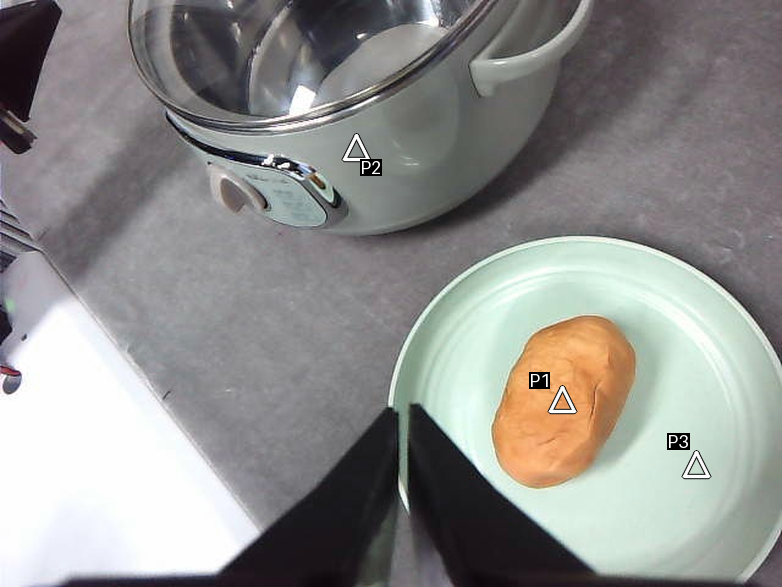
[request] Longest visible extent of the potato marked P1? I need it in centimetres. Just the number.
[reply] 9.2
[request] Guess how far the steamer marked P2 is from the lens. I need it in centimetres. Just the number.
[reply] 27.7
